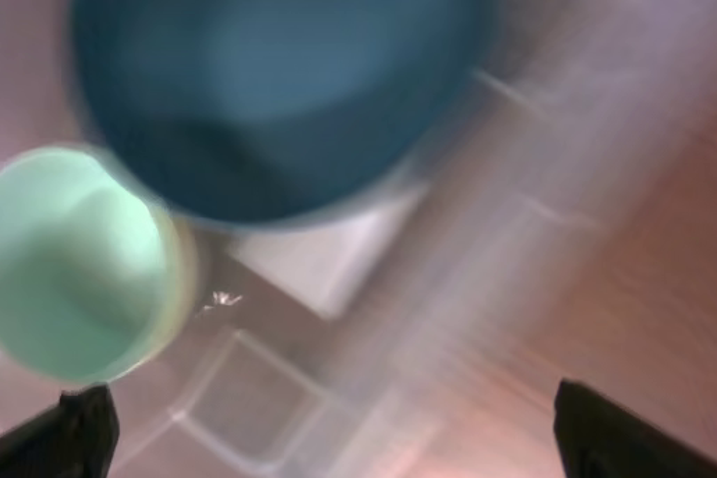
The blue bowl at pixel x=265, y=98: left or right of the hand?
left

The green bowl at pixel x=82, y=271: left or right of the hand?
left

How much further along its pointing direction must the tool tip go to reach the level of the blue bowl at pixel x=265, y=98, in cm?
17.6

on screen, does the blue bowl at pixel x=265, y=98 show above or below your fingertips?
above

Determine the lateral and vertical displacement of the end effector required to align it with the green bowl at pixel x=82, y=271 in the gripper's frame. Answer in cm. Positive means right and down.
(-14.7, 5.6)

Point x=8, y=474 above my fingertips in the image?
no

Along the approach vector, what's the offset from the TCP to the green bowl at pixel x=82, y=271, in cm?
16.7

